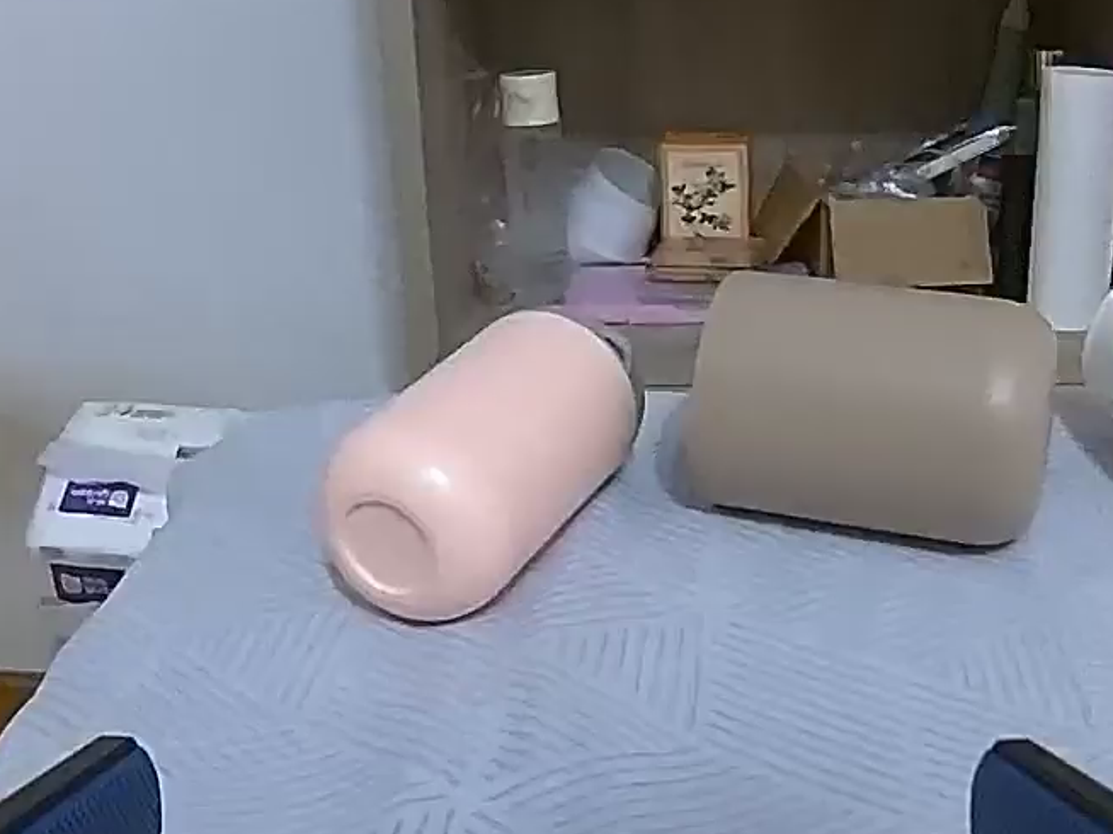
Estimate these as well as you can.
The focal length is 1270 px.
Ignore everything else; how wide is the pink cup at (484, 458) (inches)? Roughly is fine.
Just about 2 in.
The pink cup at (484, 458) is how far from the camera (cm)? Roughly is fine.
The depth is 34 cm.
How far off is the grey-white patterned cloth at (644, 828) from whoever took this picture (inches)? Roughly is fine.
About 11 in.
